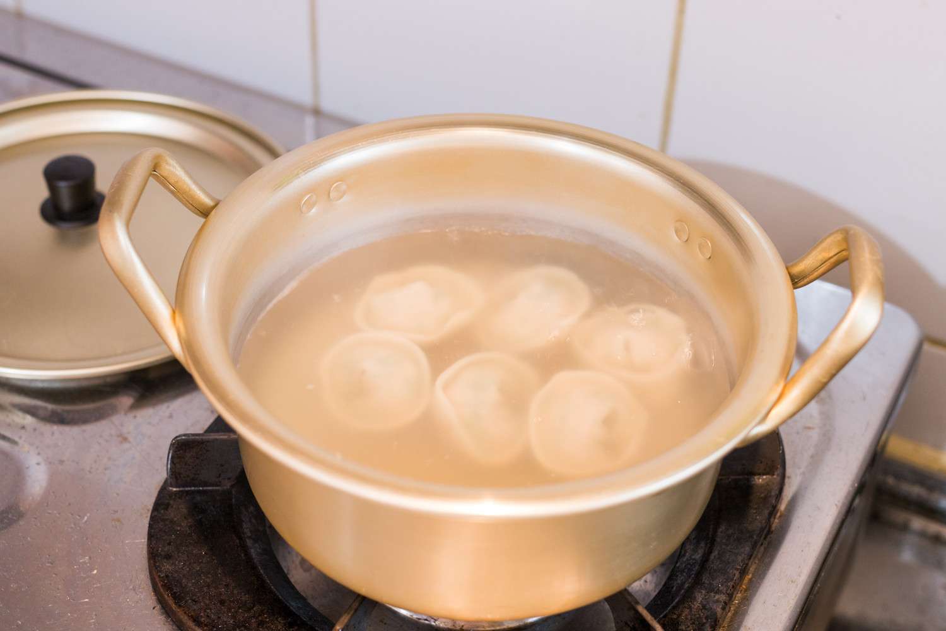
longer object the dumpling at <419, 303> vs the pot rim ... the pot rim
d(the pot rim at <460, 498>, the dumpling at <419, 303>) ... 16.2 cm
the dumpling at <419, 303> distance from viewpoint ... 55.0 cm
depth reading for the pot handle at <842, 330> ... 43.1 cm
